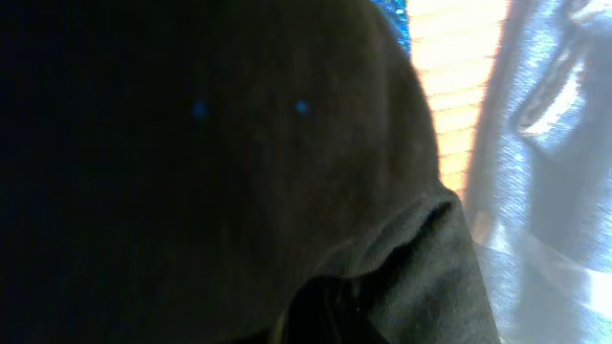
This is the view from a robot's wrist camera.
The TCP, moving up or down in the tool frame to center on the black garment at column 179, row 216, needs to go 2.3 centimeters up.
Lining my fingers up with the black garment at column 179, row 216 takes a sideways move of 3.5 centimeters to the left.
